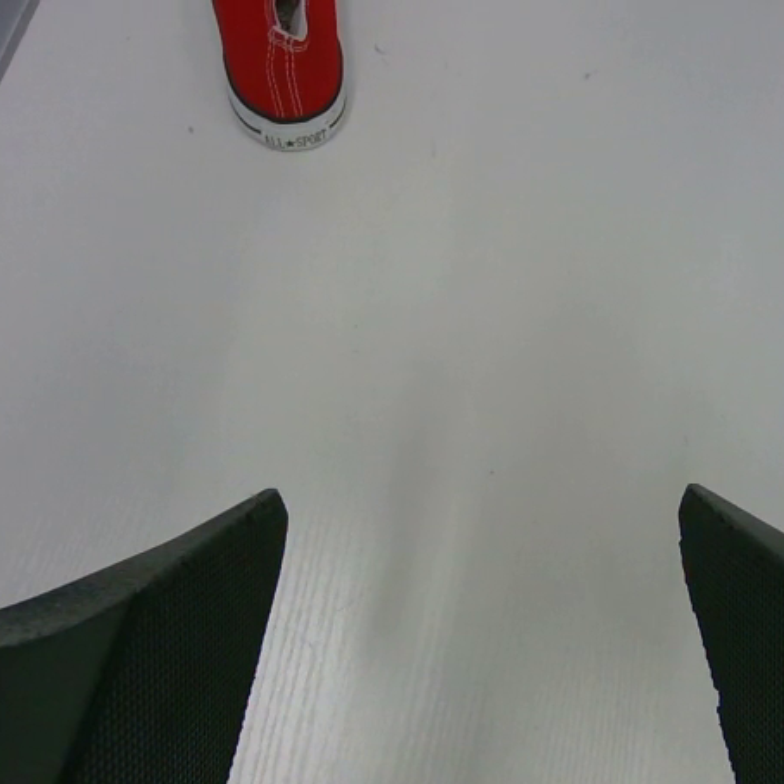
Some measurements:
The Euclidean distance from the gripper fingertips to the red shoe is 28.3cm.
